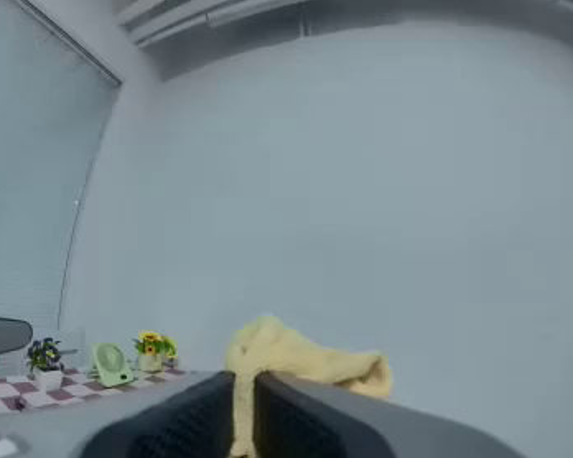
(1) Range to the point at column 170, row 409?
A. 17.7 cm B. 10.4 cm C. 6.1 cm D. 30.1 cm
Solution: C. 6.1 cm
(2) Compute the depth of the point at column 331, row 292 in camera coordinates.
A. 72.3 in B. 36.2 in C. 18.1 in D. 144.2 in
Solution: B. 36.2 in
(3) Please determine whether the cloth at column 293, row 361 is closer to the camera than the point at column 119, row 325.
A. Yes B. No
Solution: A. Yes
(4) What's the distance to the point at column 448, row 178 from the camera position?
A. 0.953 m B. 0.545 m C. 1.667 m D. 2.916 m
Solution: A. 0.953 m
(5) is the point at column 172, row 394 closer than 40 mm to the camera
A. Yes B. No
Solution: B. No
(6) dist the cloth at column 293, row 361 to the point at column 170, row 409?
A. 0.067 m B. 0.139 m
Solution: A. 0.067 m
